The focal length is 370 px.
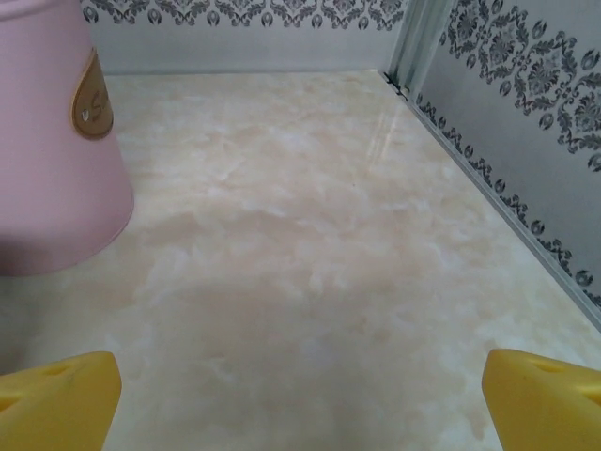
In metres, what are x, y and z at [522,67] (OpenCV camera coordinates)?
(0.209, -0.153, 0.344)

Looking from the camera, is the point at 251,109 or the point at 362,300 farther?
the point at 251,109

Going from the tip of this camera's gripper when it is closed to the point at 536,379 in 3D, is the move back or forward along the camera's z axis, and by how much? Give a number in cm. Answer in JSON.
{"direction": "back", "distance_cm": 1.9}

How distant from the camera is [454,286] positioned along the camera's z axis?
0.810ft

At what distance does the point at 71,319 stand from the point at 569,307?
310 millimetres

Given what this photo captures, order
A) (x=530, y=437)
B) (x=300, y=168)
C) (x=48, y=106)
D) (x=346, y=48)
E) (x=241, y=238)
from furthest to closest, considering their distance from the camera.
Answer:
(x=346, y=48)
(x=300, y=168)
(x=241, y=238)
(x=48, y=106)
(x=530, y=437)

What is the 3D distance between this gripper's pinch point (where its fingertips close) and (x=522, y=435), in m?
0.051

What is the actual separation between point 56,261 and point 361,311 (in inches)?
7.15

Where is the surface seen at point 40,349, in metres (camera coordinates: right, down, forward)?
(-0.133, 0.061, 0.187)

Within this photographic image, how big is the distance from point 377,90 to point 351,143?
0.118 m

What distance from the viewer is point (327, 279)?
238 millimetres

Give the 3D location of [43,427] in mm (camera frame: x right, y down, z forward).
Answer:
(-48, 37, 68)

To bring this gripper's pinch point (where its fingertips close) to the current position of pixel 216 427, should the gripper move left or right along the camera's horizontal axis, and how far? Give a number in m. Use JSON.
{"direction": "left", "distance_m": 0.040}

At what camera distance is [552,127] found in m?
0.323

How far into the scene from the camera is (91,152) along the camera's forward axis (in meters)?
0.194

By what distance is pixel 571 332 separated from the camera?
0.768ft

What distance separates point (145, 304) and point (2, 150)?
0.101 m

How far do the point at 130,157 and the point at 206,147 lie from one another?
6.1 cm

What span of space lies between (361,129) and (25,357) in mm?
312

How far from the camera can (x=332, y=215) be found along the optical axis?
27.7 centimetres

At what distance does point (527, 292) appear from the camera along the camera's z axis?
0.251 meters

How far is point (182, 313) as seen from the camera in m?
0.210

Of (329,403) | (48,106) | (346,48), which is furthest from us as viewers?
(346,48)

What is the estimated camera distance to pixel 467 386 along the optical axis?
0.660 ft

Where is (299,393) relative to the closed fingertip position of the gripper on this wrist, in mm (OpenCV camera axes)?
(-1, 48, 95)

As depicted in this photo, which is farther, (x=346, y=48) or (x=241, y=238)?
(x=346, y=48)

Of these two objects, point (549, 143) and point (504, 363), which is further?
point (549, 143)
